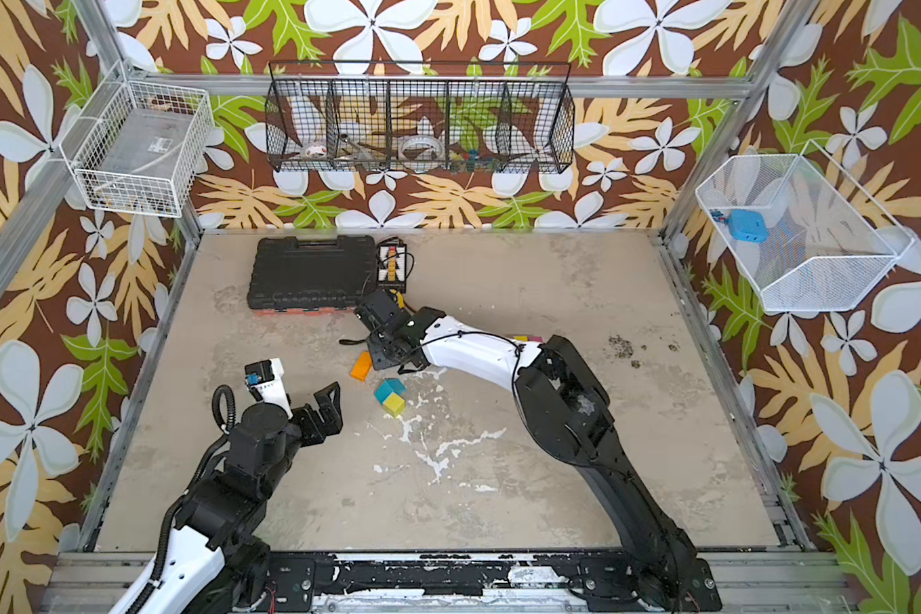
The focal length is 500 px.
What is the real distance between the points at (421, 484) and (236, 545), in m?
0.353
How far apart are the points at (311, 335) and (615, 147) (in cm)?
77.0
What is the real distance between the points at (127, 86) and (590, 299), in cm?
102.4
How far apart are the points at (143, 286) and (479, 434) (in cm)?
75.2
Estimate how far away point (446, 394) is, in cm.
96.2
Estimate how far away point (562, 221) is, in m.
1.246
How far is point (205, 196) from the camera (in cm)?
118.5
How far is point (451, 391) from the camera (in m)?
0.966
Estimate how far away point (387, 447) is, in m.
0.892
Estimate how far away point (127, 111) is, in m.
0.923
